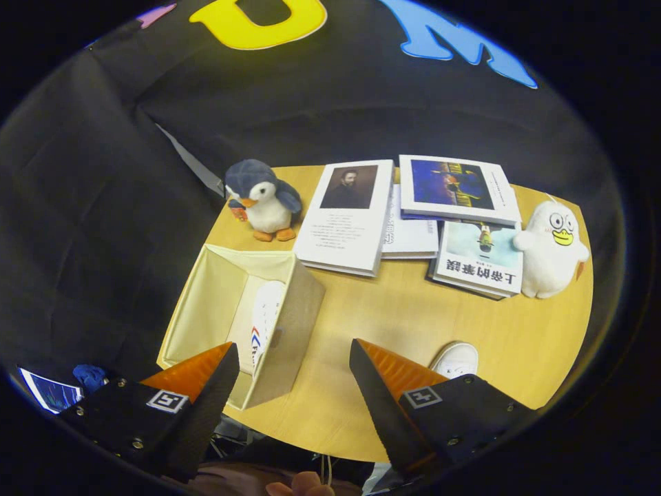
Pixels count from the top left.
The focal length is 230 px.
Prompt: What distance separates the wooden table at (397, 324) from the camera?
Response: 37.0 cm

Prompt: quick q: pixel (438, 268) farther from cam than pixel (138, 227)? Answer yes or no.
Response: no

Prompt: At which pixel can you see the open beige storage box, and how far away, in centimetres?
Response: (297, 324), 32.3 cm

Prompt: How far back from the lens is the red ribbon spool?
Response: This image doesn't seem to have a red ribbon spool in it.

